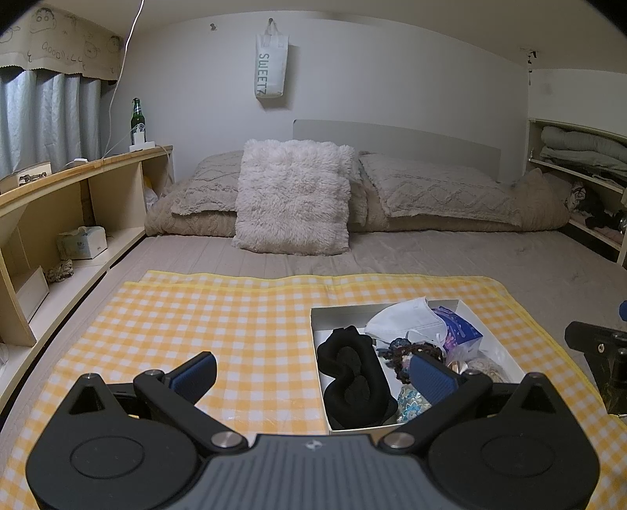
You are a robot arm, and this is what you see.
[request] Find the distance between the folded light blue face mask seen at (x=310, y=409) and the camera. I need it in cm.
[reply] Folded light blue face mask not found
[request] Seen from the camera, which is farther off, pixel (x=301, y=411) or the yellow-and-white checked cloth seen at (x=235, y=326)?
[reply] yellow-and-white checked cloth seen at (x=235, y=326)
[request] Quick one: pixel (x=373, y=37) nearer the lens than pixel (x=87, y=369)? True or false?
[reply] False
[request] How far is pixel (x=365, y=231) from where the picture was taken (cm)?
[reply] 107.8
